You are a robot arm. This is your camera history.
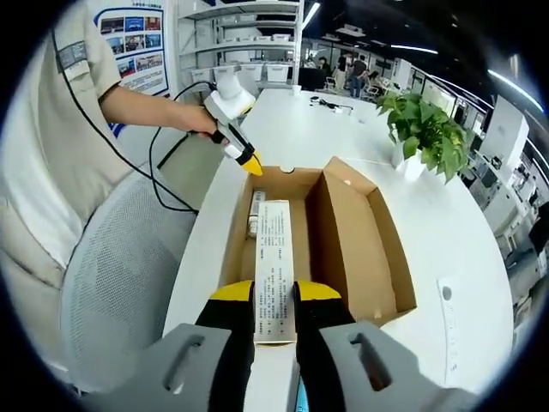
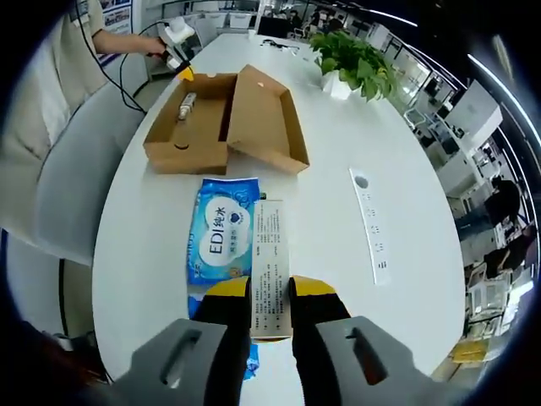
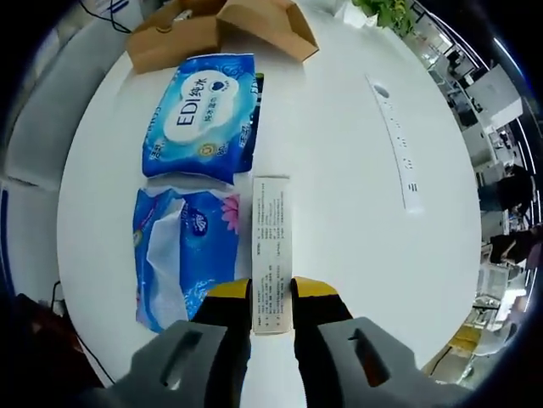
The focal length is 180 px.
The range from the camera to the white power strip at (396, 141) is 24.4 centimetres.
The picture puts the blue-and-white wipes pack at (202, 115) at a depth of 15.4 centimetres.
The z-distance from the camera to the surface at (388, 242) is 20.3 centimetres.
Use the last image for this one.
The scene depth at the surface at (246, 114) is 15.9 centimetres.
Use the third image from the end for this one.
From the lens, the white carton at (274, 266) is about 12.4 centimetres away.
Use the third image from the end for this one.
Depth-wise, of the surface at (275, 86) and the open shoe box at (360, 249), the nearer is the open shoe box at (360, 249).
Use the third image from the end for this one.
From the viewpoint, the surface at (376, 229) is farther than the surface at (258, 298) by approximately 24.3 centimetres.
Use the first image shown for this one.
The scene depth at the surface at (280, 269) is 12.3 centimetres.
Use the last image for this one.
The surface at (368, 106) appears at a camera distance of 24.8 centimetres.
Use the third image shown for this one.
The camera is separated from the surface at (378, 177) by 21.9 centimetres.
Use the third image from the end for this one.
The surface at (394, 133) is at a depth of 55.8 centimetres.
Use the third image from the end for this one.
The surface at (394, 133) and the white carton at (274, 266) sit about 71.4 centimetres from each other.
